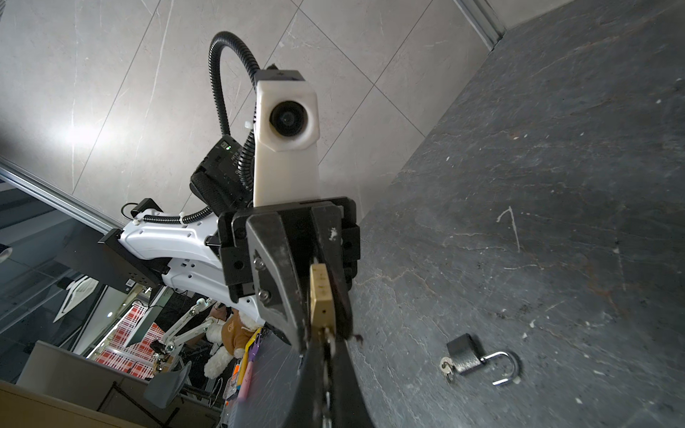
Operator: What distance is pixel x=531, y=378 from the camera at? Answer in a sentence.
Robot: The distance from the camera to pixel x=531, y=378 is 8.5in.
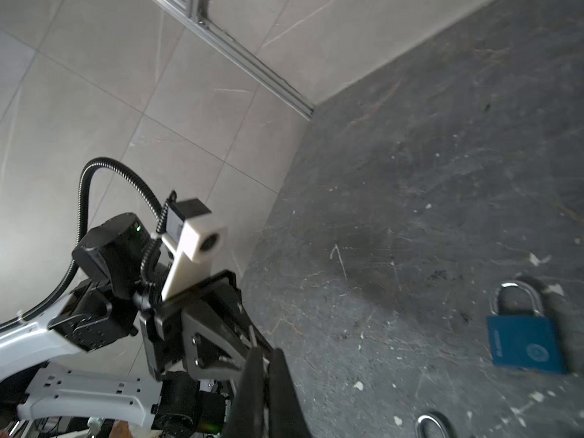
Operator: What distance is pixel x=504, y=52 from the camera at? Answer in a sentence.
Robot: The distance from the camera to pixel x=504, y=52 is 12.8in.
